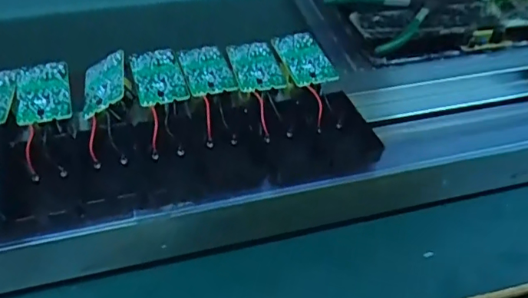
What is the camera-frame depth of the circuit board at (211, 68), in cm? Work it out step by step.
Opposite edges: (199, 48), (215, 94)
Actual size across the line of sight ≈ 4.0 cm
Apparent size = √((215 - 199)² + (94 - 48)²) = 49 px
Focal length ≈ 500 px
Depth = focal length × actual size / apparent size = 500 × 4.0 / 49 = 40.8 cm
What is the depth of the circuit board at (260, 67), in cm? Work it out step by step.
Opposite edges: (247, 43), (263, 91)
Actual size across the line of sight ≈ 4.1 cm
Apparent size = √((263 - 247)² + (91 - 43)²) = 51 px
Depth = focal length × actual size / apparent size = 500 × 4.1 / 51 = 40.2 cm
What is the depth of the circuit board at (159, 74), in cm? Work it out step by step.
Opposite edges: (154, 50), (165, 104)
Actual size across the line of sight ≈ 4.3 cm
Apparent size = √((165 - 154)² + (104 - 50)²) = 55 px
Depth = focal length × actual size / apparent size = 500 × 4.3 / 55 = 39.1 cm
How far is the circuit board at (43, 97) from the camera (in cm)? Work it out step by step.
Opposite edges: (45, 64), (44, 122)
Actual size across the line of sight ≈ 4.4 cm
Apparent size = √((45 - 44)² + (122 - 64)²) = 58 px
Depth = focal length × actual size / apparent size = 500 × 4.4 / 58 = 37.9 cm
